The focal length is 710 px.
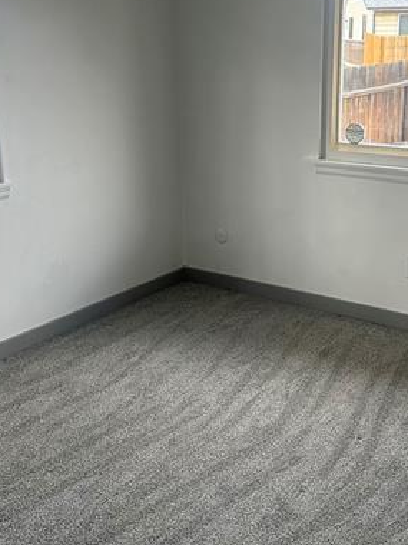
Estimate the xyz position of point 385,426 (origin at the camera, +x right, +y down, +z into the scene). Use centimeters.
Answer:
(74, 62, 291)

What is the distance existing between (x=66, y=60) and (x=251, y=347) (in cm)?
171

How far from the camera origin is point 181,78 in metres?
4.17

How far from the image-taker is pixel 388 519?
2.41m

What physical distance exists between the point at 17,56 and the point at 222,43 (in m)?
1.20

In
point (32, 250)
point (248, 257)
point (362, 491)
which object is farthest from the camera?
point (248, 257)

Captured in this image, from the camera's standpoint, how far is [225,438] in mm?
2883

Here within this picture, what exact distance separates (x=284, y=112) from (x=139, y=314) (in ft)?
4.55

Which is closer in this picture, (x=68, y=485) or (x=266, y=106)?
(x=68, y=485)

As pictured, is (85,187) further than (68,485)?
Yes

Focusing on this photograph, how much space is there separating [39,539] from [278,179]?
231 cm

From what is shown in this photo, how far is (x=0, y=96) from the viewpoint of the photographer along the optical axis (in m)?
3.26

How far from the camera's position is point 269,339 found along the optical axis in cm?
372

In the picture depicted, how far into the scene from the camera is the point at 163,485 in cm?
262

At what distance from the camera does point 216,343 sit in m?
3.69

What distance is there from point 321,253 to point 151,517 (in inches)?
76.0

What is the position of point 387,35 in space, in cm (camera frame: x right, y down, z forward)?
(91, -118, 342)

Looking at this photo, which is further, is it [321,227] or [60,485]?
[321,227]

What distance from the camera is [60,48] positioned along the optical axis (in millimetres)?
3485

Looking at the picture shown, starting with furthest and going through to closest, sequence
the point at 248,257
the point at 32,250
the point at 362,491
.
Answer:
1. the point at 248,257
2. the point at 32,250
3. the point at 362,491

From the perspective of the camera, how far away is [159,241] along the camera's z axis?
14.3 feet

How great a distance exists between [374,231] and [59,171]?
1666mm

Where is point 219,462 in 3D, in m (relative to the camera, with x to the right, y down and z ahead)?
(0.06, 0.70, 2.73)
